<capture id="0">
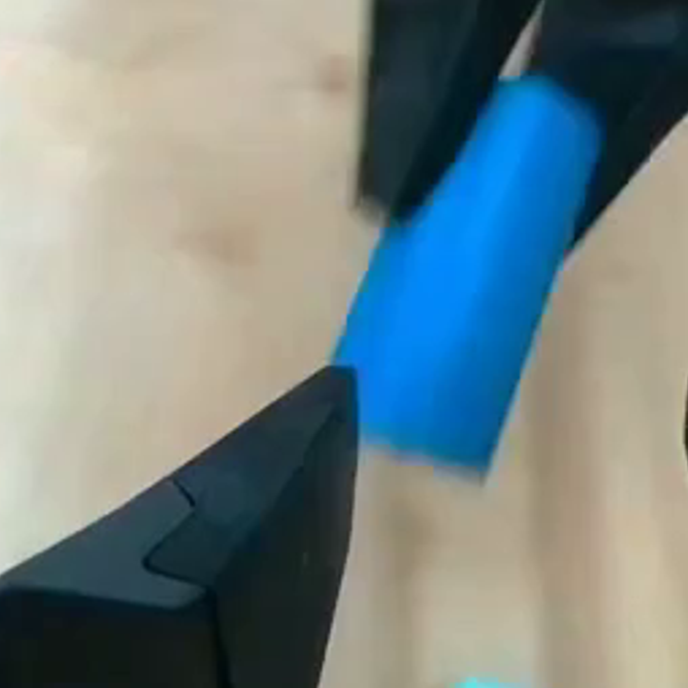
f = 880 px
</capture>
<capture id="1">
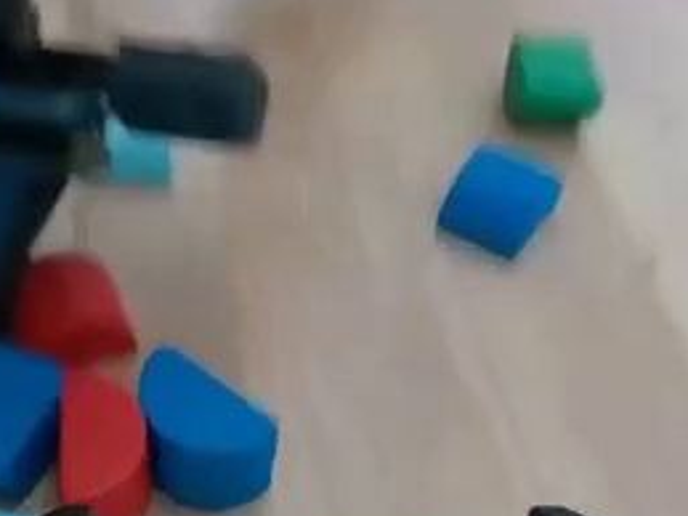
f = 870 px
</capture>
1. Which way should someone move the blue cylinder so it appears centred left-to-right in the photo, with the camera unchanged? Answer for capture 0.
left
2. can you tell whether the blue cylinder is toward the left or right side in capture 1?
right
